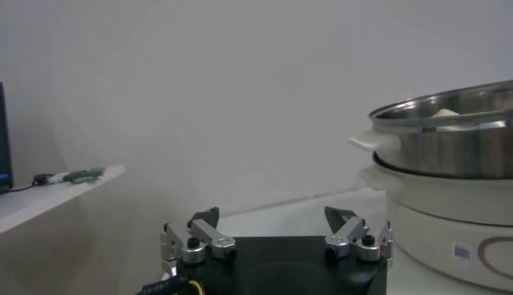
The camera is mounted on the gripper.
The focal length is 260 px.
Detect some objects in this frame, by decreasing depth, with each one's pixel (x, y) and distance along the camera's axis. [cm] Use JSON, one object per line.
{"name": "black monitor", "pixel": [6, 168], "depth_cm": 61.0}
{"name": "white electric cooker", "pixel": [443, 161], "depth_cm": 30.7}
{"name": "stainless steel steamer pot", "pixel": [464, 133], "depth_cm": 28.1}

